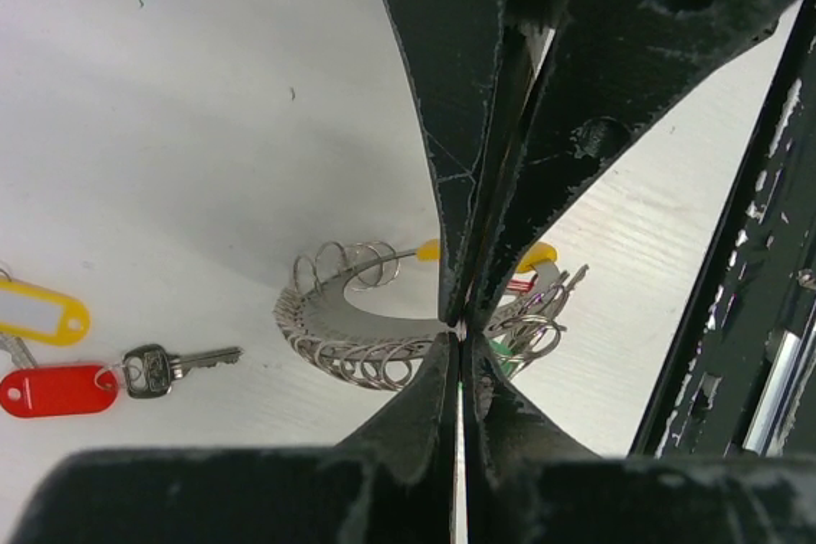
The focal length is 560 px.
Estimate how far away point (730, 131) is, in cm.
30.5
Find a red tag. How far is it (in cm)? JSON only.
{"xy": [78, 389], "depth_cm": 24.7}
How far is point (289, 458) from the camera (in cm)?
3.4
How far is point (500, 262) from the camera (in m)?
0.119
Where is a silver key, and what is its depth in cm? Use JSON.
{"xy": [151, 370], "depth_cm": 25.4}
